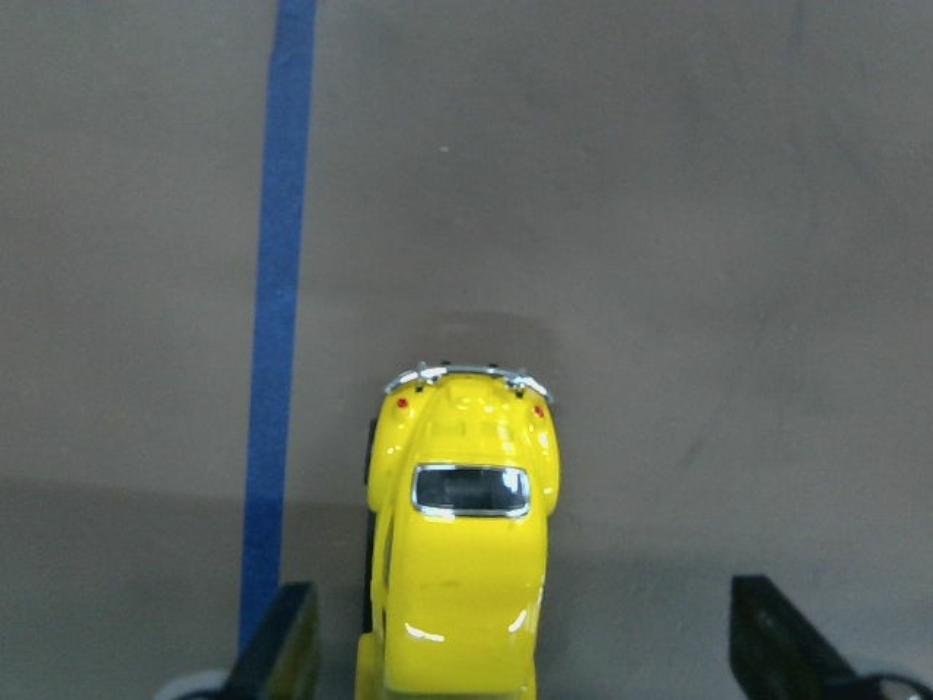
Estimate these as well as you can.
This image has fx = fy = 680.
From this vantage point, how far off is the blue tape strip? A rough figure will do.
Around 6in.
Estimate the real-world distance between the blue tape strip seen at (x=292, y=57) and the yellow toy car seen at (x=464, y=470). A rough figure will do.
Estimated: 4in.
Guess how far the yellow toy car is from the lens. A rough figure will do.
Its depth is about 6in.
